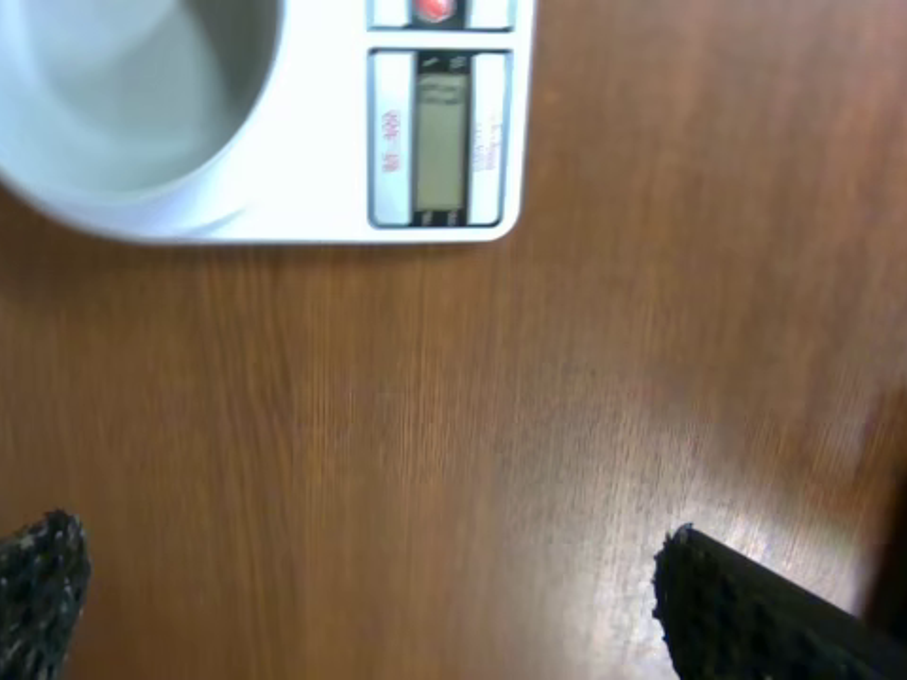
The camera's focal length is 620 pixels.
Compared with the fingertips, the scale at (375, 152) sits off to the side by 3 millimeters to the left.
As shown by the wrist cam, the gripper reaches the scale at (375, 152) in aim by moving up.
